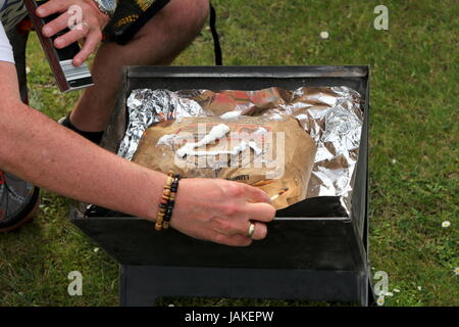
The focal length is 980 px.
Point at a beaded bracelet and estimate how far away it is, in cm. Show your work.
Location: (167, 201)
Endpoints: (160, 230), (173, 173)
Span in pixels = √((173 − 160)² + (230 − 173)²) = 58 px
Physical span ≈ 6.7 cm
Depth = focal length × physical span / span in pixels = 980 × 6.7 / 58 = 113.2 cm
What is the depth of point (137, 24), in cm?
143.0
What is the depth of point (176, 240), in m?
1.24
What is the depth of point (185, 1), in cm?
147.4
